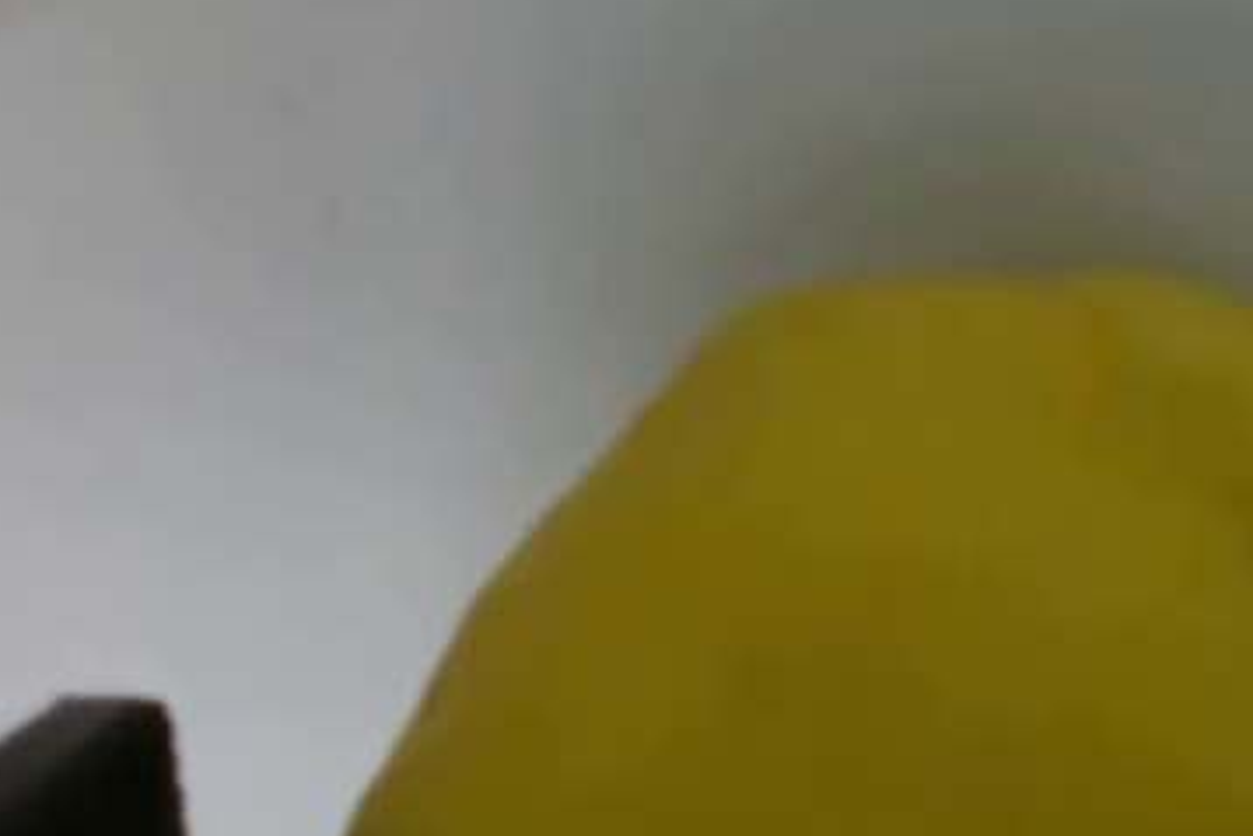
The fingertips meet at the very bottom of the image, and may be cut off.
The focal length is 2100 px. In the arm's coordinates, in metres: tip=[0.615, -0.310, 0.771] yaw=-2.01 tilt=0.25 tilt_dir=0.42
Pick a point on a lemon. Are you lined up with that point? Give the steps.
Lemon: pixel (929, 708)
Spot straight below the gripper: (1005, 809)
Offset right in the picture ≈ 0.000 m
Offset up in the picture ≈ 0.014 m
Picture right, in the arm's axes = (cos(yaw), sin(yaw)) = (cos(-2.01), sin(-2.01)) = (-0.425, -0.905)
Picture up, in the arm's axes = (-sin(yaw), cos(yaw)) = (0.905, -0.425)
Move = offset right · picture right + offset up · picture up = 0.000 · (-0.425, -0.905) + 0.014 · (0.905, -0.425) = (0.013, -0.006) m
Target = tip + move = (0.615, -0.310) + (0.013, -0.006) = (0.628, -0.316) m
Length of the move = √(0.013² + (-0.006)²) = 0.014 m
Lined up (within 0.02 m)? 0.014 < 0.02, so yes
